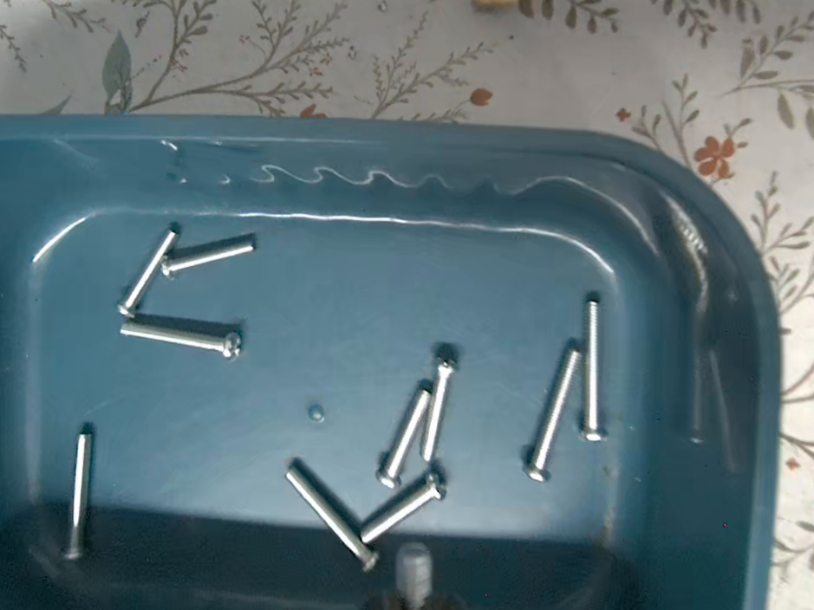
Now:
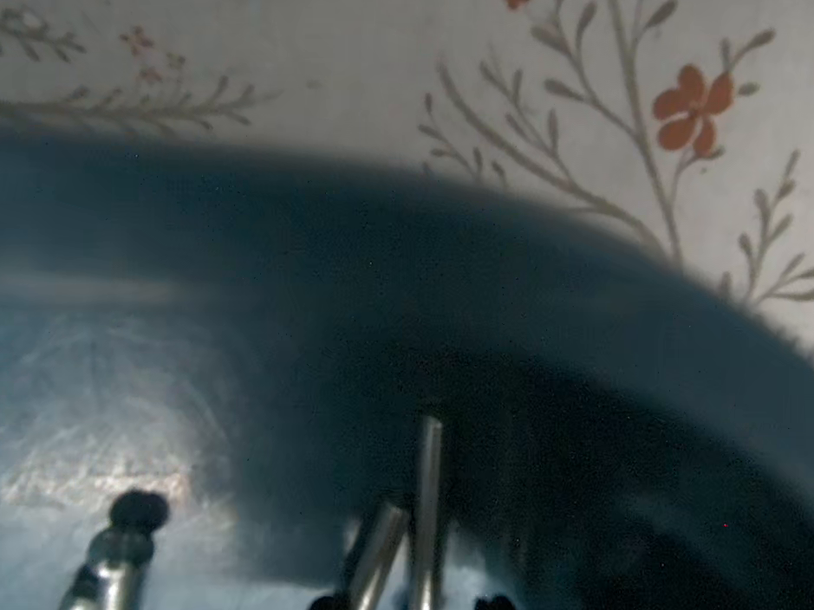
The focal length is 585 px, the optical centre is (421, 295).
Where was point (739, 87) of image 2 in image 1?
[737, 144]
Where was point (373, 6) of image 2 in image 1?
[560, 126]
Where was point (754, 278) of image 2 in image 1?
[764, 237]
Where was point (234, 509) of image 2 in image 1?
[500, 352]
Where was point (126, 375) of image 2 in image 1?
[457, 282]
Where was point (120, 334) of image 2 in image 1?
[456, 264]
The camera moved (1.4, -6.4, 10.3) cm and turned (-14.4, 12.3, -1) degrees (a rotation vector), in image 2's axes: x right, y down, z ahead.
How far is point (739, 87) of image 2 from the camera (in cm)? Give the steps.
In image 1: (737, 144)
Lens distortion: small, but non-square pixels can throw off triangulation
Depth ~ 9.3 cm
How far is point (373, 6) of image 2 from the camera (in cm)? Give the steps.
In image 1: (560, 126)
Lens distortion: small, but non-square pixels can throw off triangulation
Depth ~ 8.4 cm
